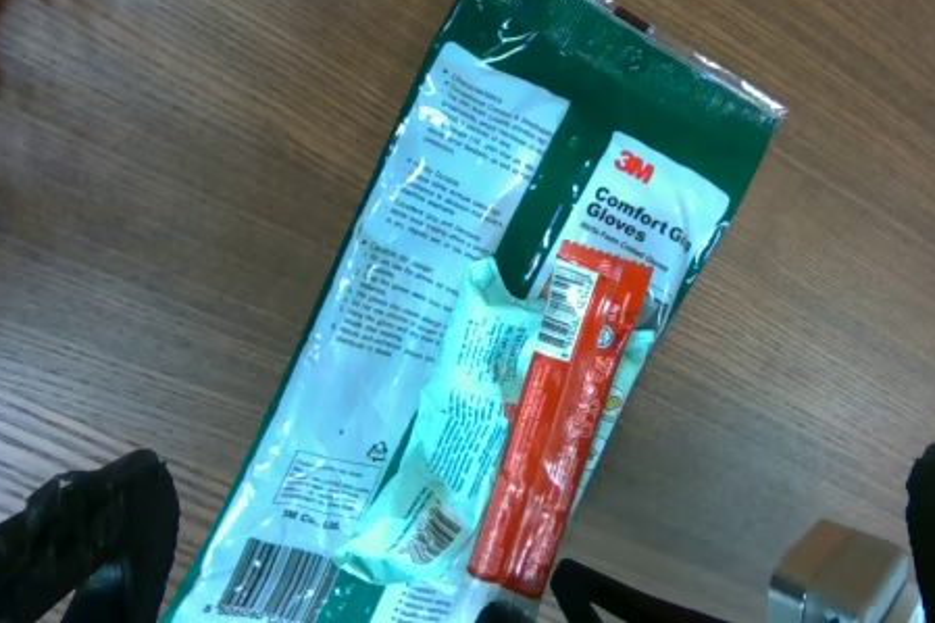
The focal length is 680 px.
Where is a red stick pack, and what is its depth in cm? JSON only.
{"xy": [600, 280], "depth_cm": 22.7}
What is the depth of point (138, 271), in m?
0.24
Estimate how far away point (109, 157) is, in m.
0.23
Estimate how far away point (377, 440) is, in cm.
25.2
